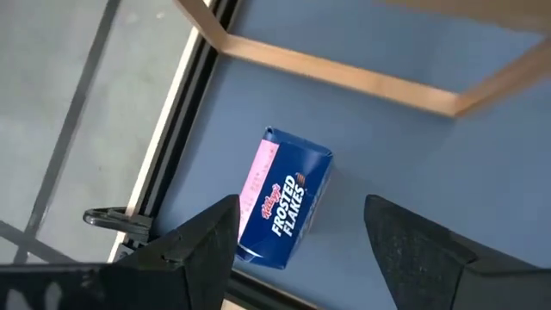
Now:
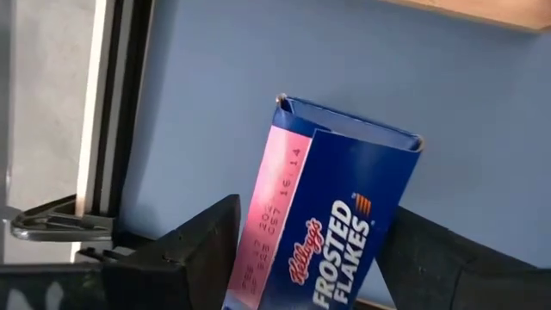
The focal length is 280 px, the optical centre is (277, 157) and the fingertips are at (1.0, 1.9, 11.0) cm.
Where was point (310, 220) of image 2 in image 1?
[274, 184]
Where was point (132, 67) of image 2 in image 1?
[188, 116]
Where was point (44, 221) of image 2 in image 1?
[105, 216]
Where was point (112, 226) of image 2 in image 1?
[151, 224]
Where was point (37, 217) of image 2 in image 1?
[101, 213]
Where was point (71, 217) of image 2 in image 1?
[123, 215]
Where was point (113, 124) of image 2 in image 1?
[168, 151]
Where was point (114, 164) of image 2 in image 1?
[162, 180]
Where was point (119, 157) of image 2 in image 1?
[166, 175]
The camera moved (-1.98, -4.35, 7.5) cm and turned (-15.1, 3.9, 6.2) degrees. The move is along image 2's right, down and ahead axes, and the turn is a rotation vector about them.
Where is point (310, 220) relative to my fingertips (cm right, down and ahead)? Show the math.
Match in image 1: (274, 184)
Lens distortion: small
With the camera's turn undone = (274, 184) rotated by (15.1, -3.9, -6.2) degrees = (254, 111)
Shift in y = 111 - 220 = -109 px
Pixels from centre = 111 - 157 = -46 px
Depth = (focal length * move down - pixels from centre * move ahead) / shift = (280 * (-4.35) - (-46) * 7.5) / (-109) = (-1218 - (-345)) / (-109) = -873 / (-109) = 8.0 cm
Right of the camera = (x - centre x) * depth / focal length = (310 - 277) * 8.0 / 280 = 0.9 cm
Down from the camera = (y - centre y) * depth / focal length = (220 - 157) * 8.0 / 280 = 1.8 cm
Offset = (right, down, depth) - fingertips = (0.9, 1.8, 8.0) - (1.0, 1.9, 11.0) = (-0.1, -0.1, -3.0) cm
If I closed now, would that point be between the fingertips? maybe
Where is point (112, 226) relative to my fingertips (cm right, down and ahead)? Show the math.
Match in image 1: (151, 224)
Lens distortion: small
With the camera's turn undone = (151, 224) rotated by (15.1, -3.9, -6.2) degrees = (136, 164)
Shift in y = 164 - 226 = -62 px
Pixels from centre = 164 - 157 = 7 px
Depth = (focal length * move down - pixels from centre * move ahead) / shift = (280 * (-4.35) - 7 * 7.5) / (-62) = (-1218 - 52.5) / (-62) = -1270.5 / (-62) = 20.5 cm
Right of the camera ≈ -12.3 cm
Down from the camera ≈ 5.1 cm
Offset = (right, down, depth) - fingertips = (-12.3, 5.1, 20.5) - (1.0, 1.9, 11.0) = (-13.3, 3.2, 9.5) cm
If I closed now, would that point be between the fingertips? no
